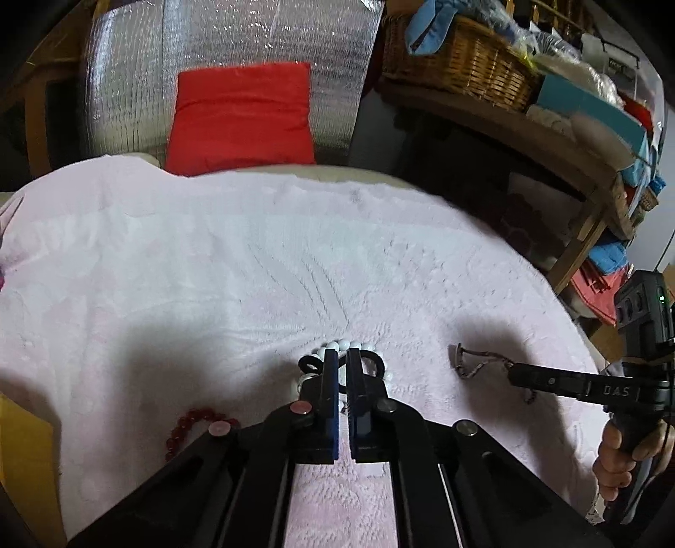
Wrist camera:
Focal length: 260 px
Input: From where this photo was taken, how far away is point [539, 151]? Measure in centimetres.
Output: 30.3 centimetres.
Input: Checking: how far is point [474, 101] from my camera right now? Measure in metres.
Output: 0.384 metres.
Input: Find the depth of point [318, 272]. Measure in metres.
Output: 0.259 metres.
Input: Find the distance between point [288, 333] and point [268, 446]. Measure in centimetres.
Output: 14.1 centimetres.
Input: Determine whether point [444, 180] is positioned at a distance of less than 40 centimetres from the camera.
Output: No.
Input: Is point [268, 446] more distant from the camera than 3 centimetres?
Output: Yes.
